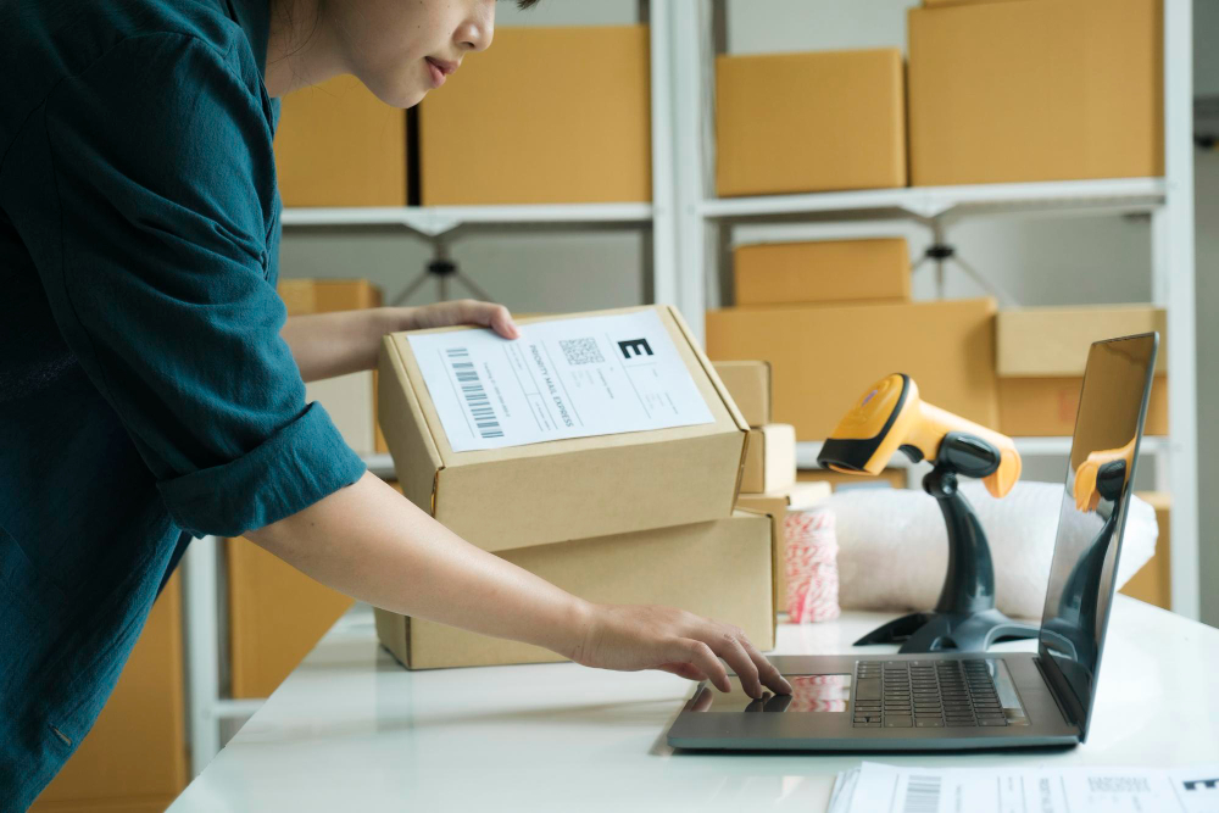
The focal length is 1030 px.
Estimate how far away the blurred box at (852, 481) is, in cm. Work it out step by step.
Edges: (797, 479), (906, 478)
Physical size ≈ 20.0 cm
Size in the image = √((906 − 797)² + (479 − 478)²) = 109 px
Depth = focal length × physical size / size in the image = 1030 × 20.0 / 109 = 189.0 cm
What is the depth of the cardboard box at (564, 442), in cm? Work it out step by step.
Edges: (390, 452), (741, 412)
Physical size ≈ 28.8 cm
Size in the image = √((741 − 390)² + (452 − 412)²) = 353 px
Depth = focal length × physical size / size in the image = 1030 × 28.8 / 353 = 84.0 cm
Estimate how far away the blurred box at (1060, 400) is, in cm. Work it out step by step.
Edges: (998, 408), (1168, 403)
Physical size ≈ 30.3 cm
Size in the image = √((1168 − 998)² + (408 − 403)²) = 170 px
Depth = focal length × physical size / size in the image = 1030 × 30.3 / 170 = 183.6 cm
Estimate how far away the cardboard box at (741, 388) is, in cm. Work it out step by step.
Edges: (751, 360), (751, 427)
Physical size ≈ 7.5 cm
Size in the image = 427 − 360 = 67 px
Depth = focal length × physical size / size in the image = 1030 × 7.5 / 67 = 115.3 cm
